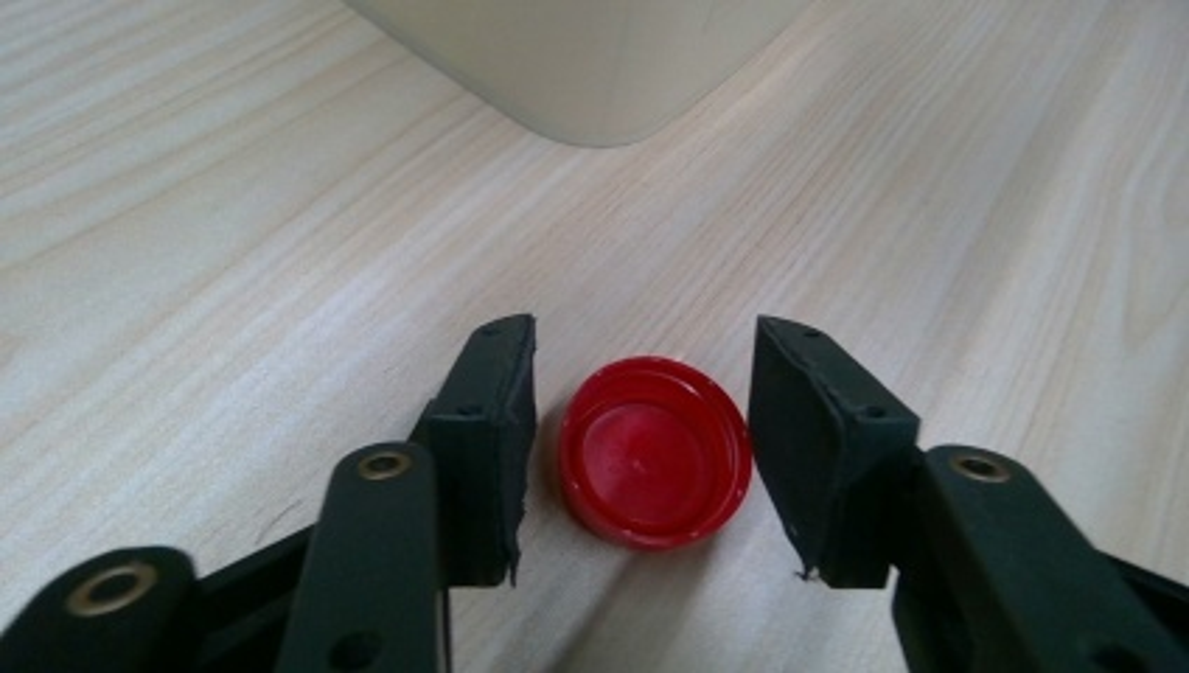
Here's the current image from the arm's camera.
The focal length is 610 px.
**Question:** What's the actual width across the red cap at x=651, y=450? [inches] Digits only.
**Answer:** 1.4

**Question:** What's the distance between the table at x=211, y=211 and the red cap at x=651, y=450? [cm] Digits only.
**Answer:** 10.3

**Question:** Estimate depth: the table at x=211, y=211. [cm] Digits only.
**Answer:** 12.7

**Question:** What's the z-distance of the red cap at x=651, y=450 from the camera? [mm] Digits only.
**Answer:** 113

